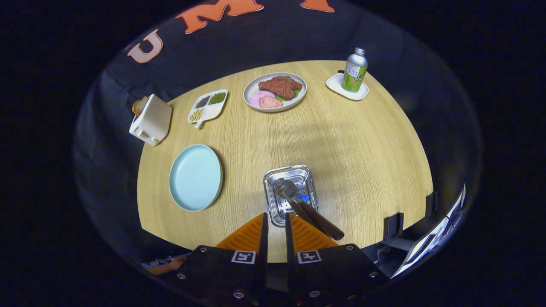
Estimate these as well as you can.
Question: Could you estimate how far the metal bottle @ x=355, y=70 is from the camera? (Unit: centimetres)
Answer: Approx. 27.2 centimetres.

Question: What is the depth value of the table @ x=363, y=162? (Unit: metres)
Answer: Approx. 0.291 metres.

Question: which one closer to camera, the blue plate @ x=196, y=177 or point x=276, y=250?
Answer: Point x=276, y=250.

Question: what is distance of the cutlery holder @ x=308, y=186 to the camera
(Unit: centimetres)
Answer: Approx. 29.0 centimetres.

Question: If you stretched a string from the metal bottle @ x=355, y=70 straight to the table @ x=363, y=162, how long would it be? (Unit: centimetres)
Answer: Approx. 30.0 centimetres.

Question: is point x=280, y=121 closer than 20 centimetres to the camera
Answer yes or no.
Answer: No.

